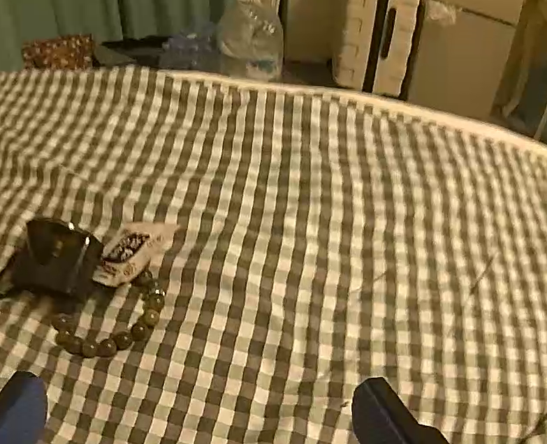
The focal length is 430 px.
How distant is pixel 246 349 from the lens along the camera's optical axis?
0.876 ft

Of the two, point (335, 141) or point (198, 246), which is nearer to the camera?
point (198, 246)

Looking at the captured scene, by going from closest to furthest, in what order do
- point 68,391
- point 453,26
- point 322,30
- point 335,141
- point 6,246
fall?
1. point 68,391
2. point 6,246
3. point 335,141
4. point 453,26
5. point 322,30

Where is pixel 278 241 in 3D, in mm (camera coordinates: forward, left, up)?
(323, -4, -15)

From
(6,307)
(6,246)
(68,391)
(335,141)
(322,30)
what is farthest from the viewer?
(322,30)

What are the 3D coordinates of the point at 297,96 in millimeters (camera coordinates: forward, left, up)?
(426, -27, 127)

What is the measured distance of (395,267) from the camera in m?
0.325

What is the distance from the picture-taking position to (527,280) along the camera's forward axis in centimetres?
32.6

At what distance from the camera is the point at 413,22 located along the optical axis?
142.5 cm

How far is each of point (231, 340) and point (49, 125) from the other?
305 mm

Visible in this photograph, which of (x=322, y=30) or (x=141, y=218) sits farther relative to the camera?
(x=322, y=30)

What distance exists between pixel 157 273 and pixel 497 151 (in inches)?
14.54

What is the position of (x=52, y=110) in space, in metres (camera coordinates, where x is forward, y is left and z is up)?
(0.416, 0.236, 0.127)

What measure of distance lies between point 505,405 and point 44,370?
317 millimetres

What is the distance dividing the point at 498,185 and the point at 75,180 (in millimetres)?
399

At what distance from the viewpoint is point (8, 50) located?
1185 mm

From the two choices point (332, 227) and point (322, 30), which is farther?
point (322, 30)

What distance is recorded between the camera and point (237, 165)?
0.386 meters

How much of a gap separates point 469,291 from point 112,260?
27.1cm

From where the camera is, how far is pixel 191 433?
22.6cm

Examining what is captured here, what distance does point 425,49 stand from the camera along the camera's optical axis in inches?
58.60

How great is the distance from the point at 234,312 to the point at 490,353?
0.191m

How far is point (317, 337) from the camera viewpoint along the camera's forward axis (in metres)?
0.279
